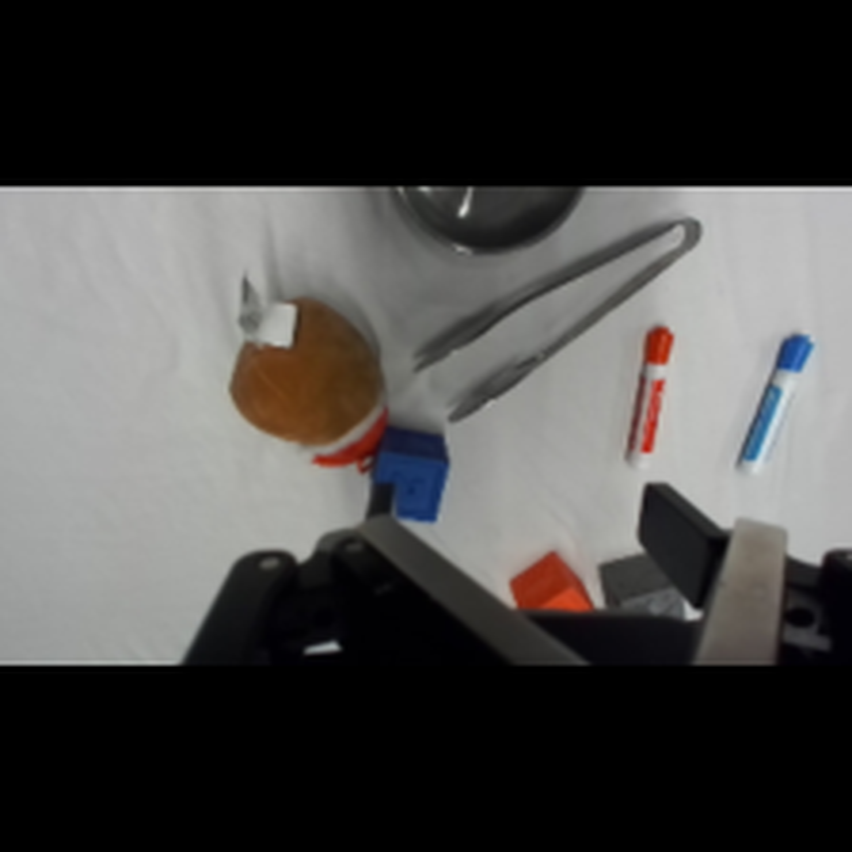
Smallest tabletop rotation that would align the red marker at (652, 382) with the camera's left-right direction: 89°
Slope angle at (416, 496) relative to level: 2°
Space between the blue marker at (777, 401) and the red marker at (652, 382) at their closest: 85 mm
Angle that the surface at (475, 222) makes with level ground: 10°
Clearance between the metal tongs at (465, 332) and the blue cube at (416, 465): 15 mm
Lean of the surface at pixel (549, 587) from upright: 17°
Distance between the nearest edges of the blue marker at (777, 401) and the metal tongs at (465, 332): 116 mm
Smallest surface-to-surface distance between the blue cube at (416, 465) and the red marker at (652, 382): 161 mm
